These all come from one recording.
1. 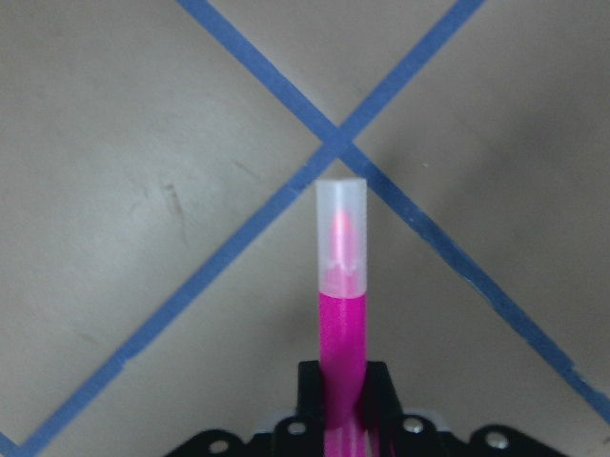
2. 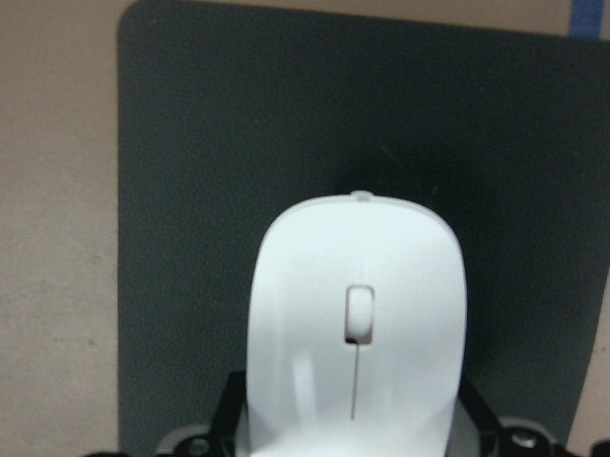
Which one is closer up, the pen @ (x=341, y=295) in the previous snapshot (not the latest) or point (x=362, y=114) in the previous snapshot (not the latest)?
the pen @ (x=341, y=295) in the previous snapshot (not the latest)
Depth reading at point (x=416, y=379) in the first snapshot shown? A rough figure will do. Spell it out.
twenty-three centimetres
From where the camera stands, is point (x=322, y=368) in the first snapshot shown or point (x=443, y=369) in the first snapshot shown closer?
point (x=322, y=368) in the first snapshot shown
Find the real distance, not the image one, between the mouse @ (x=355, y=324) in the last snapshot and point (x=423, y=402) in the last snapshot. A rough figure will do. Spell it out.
three centimetres
